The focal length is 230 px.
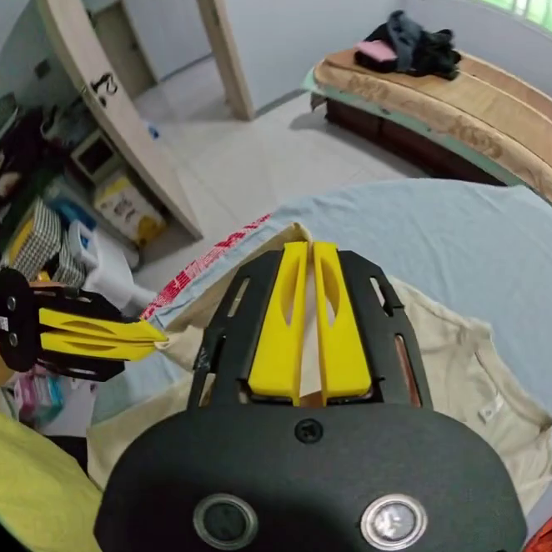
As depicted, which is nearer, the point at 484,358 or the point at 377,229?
the point at 484,358

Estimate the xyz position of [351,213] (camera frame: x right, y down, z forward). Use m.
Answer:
(0.109, -0.091, 0.318)

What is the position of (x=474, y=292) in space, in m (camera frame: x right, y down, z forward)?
(0.262, 0.028, 0.235)

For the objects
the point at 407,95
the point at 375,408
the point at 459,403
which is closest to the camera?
the point at 375,408

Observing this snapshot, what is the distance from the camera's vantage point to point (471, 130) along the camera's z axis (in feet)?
2.097

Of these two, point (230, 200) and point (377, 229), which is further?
point (230, 200)

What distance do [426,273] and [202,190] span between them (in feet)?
5.487

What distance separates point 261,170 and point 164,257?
89.9 centimetres

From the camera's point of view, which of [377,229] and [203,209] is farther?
[203,209]

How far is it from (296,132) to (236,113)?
0.780 metres

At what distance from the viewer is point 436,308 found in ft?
0.759

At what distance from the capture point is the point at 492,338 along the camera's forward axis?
20.9 cm

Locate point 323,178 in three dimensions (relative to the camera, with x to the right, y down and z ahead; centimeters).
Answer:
(30.0, -64.2, 142.3)

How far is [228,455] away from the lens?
0.149 ft

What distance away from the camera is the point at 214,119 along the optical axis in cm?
200.4

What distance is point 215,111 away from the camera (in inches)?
81.25

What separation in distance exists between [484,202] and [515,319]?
0.677 ft

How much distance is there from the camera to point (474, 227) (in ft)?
0.869

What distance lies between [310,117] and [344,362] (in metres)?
2.188

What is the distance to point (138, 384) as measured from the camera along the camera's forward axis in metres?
0.295

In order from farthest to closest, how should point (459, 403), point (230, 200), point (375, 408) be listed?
1. point (230, 200)
2. point (459, 403)
3. point (375, 408)

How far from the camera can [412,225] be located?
290 millimetres

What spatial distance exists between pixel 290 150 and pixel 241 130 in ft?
1.969
